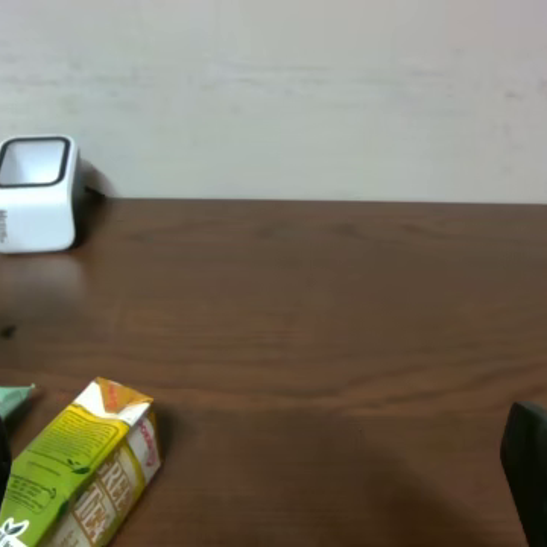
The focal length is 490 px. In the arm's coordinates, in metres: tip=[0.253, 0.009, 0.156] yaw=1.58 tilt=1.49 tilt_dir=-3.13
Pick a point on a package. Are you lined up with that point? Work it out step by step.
Package: pixel (84, 470)
Going straight down, the gripper lands: below the picture
Gap right in the picture ≈ -0.072 m
Gap up in the picture ≈ 0.077 m
Picture right, in the arm's axes = (cos(yaw), sin(yaw)) = (cos(1.58), sin(1.58)) = (-0.009, 1.000)
Picture up, in the arm's axes = (-sin(yaw), cos(yaw)) = (-1.000, -0.009)
Move = gap right · picture right + gap up · picture up = -0.072 · (-0.009, 1.000) + 0.077 · (-1.000, -0.009) = (-0.076, -0.073) m
Goal = tip + move = (0.253, 0.009) + (-0.076, -0.073) = (0.177, -0.064) m
Length of the move = √((-0.076)² + (-0.073)²) = 0.105 m
Lined up (within 0.02 m)? 0.105 ≥ 0.02, so no
